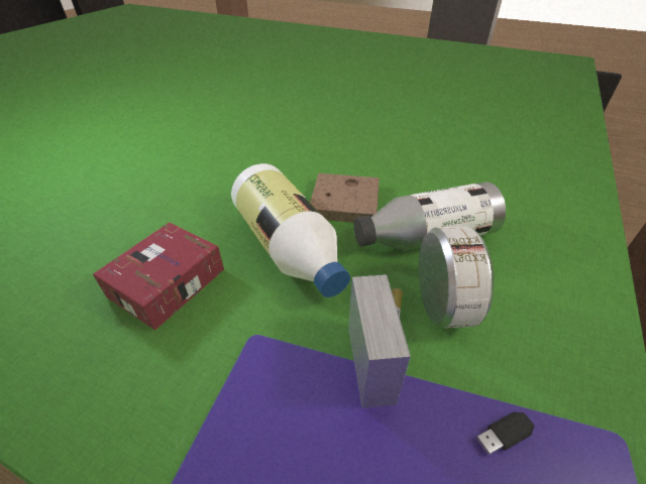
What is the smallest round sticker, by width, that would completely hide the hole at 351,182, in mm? 18 mm
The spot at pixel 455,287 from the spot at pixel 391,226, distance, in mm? 111 mm
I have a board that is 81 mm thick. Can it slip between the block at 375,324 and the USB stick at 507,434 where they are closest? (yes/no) no
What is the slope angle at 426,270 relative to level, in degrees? 90°
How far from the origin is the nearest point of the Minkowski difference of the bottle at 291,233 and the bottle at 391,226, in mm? 26 mm
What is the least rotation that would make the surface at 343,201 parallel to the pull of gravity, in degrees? 90°
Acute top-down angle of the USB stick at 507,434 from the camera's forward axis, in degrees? 66°
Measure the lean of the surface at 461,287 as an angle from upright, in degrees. 36°
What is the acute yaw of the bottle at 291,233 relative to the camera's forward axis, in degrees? 30°
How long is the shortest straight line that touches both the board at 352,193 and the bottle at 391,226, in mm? 15 mm
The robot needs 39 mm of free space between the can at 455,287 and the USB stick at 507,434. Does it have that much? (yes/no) yes
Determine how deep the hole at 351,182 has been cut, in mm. 5 mm
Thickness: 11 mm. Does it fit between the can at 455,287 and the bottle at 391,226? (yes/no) yes
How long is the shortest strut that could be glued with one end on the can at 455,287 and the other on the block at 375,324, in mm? 45 mm
